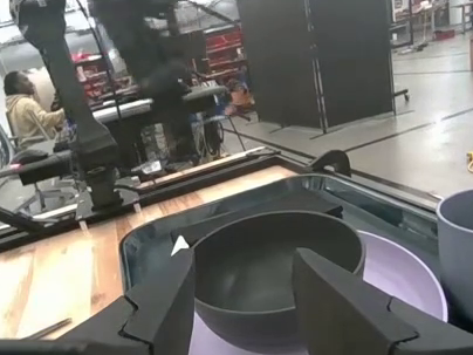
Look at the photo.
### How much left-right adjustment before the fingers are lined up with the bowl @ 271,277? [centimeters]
Right 5.1 cm

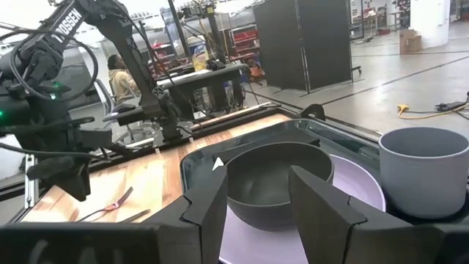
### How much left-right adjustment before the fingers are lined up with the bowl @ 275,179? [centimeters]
Right 5.1 cm

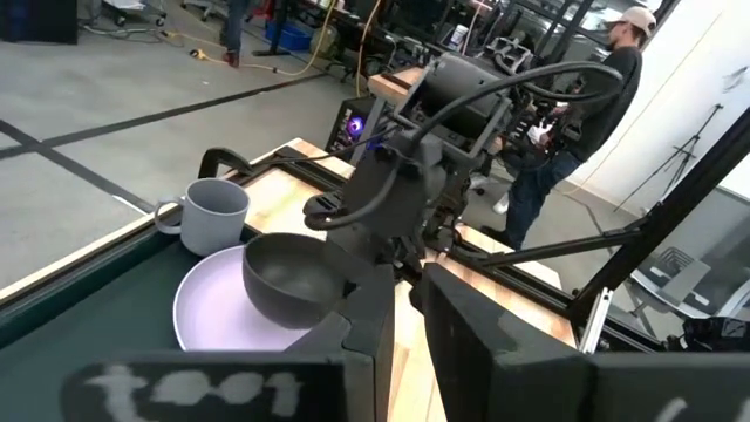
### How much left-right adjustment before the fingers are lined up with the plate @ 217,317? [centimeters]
Left 21.2 cm

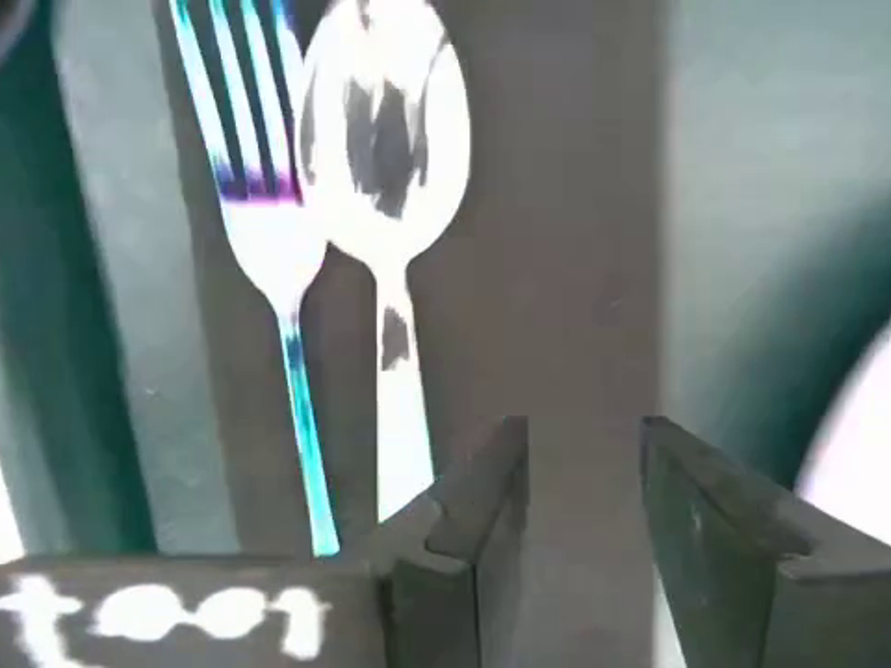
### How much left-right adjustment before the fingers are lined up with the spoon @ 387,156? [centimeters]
Left 4.6 cm

